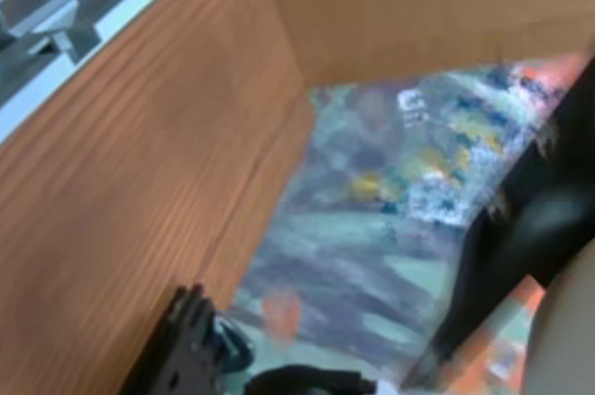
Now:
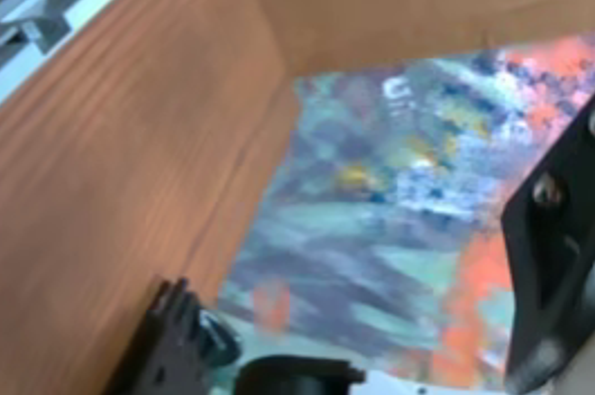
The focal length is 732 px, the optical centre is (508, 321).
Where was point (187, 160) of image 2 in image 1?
[205, 168]
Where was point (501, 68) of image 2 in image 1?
[515, 82]
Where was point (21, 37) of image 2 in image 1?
[53, 47]
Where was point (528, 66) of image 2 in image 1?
[542, 81]
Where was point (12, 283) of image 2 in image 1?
[33, 286]
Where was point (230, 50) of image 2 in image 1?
[249, 61]
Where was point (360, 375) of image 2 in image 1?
[371, 387]
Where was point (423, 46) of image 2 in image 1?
[439, 58]
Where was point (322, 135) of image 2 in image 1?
[336, 145]
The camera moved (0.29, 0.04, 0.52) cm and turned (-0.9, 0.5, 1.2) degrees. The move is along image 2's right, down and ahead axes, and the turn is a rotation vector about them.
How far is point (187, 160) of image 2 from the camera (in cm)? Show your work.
Match in image 1: (205, 168)
Lens distortion: small
Corrected for the turn = (205, 168) rotated by (0.9, -0.5, -1.2) degrees = (193, 162)
Parallax in x = 193 - 187 = 6 px, too small to triangulate
Estimated depth: about 60.0 cm
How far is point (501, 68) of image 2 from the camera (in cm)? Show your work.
Match in image 1: (515, 82)
Lens distortion: small
Corrected for the turn = (515, 82) rotated by (0.9, -0.5, -1.2) degrees = (503, 69)
Parallax in x = 503 - 501 = 2 px, too small to triangulate
Estimated depth: about 82.6 cm
